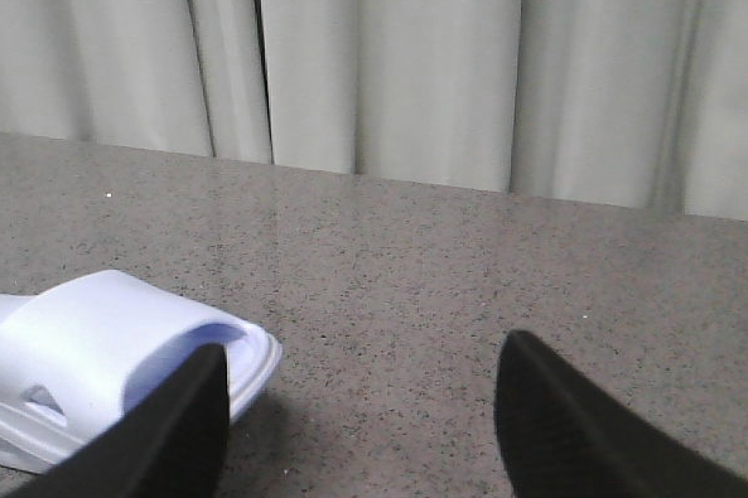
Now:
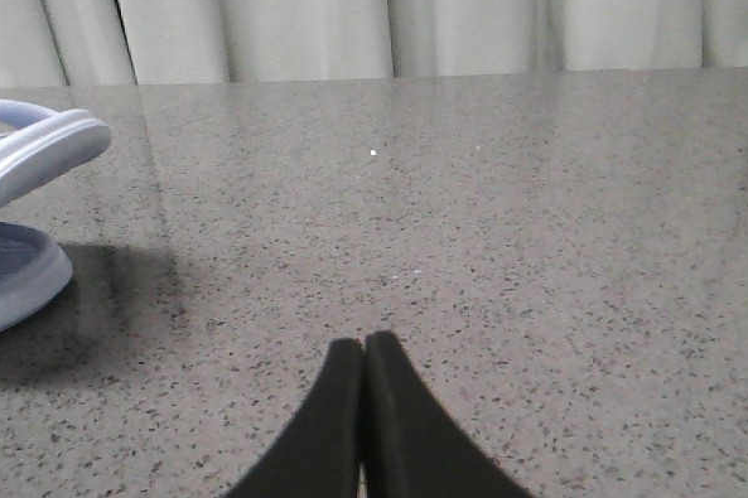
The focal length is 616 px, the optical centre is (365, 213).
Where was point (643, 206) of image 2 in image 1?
[738, 435]
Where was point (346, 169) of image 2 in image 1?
[457, 322]
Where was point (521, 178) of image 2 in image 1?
[623, 369]
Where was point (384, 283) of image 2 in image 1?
[484, 491]
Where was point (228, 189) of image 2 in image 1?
[351, 331]
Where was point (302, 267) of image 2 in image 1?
[412, 453]
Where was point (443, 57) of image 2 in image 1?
[560, 180]
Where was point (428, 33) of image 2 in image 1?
[548, 156]
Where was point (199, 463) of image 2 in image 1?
out of view
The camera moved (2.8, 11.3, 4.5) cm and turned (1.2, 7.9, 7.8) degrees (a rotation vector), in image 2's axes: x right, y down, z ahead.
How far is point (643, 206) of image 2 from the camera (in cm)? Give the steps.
In image 1: (738, 435)
Lens distortion: small
Without the rotation = (738, 435) rotated by (-1.2, -7.9, -7.8) degrees = (657, 389)
Disparity in y = 389 − 206 = 183 px
Pixels from centre = 389 − 213 = 176 px
Depth = (focal length × move down − pixels from centre × move ahead) / disparity = (616 × 11.3 − 176 × 4.5) / 183 = (6960.8 − 792) / 183 = 6168.8 / 183 = 33.7 cm
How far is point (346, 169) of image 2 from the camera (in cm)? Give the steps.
In image 1: (457, 322)
Lens distortion: small
Without the rotation = (457, 322) rotated by (-1.2, -7.9, -7.8) degrees = (386, 326)
Disparity in y = 326 − 169 = 157 px
Pixels from centre = 326 − 213 = 113 px
Depth = (focal length × move down − pixels from centre × move ahead) / disparity = (616 × 11.3 − 113 × 4.5) / 157 = (6960.8 − 508.5) / 157 = 6452.3 / 157 = 41.1 cm
